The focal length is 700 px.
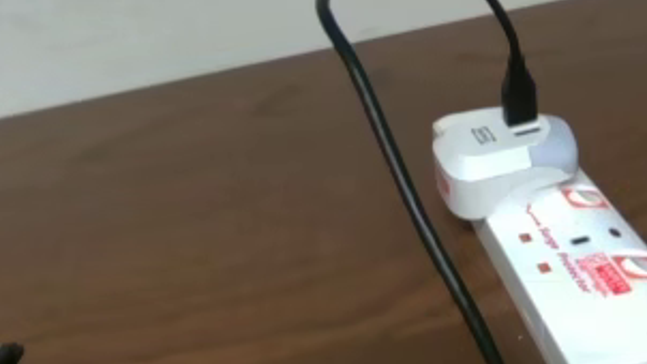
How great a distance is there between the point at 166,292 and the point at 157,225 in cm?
6.5

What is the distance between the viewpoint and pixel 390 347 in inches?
12.46

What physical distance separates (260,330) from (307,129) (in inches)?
7.61

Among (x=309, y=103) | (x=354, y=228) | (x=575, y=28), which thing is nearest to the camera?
(x=354, y=228)

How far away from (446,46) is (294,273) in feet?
0.947

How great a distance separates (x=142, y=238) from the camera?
0.426m

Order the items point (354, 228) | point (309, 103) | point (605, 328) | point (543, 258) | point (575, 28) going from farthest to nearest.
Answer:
point (575, 28), point (309, 103), point (354, 228), point (543, 258), point (605, 328)

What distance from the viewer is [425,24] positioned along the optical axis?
0.624 m

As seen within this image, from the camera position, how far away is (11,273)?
16.65 inches

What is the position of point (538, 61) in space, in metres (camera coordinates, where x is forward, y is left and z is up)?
(0.529, -0.167, 0.094)

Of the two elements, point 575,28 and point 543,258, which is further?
point 575,28

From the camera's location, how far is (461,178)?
1.094 ft

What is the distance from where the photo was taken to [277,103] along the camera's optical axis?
21.32 inches

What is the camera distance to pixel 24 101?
0.617 metres

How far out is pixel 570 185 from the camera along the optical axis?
34.5 centimetres

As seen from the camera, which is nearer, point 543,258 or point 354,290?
point 543,258

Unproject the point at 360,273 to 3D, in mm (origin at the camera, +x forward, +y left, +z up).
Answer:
(362, -20, -47)

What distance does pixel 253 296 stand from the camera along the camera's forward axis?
364 millimetres

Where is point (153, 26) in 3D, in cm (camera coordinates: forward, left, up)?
(59.5, 14.5, 13.3)

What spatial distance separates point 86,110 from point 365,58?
0.243 meters

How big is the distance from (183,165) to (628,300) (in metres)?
0.310

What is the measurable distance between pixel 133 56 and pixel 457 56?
278mm

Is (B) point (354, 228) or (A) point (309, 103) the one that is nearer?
(B) point (354, 228)
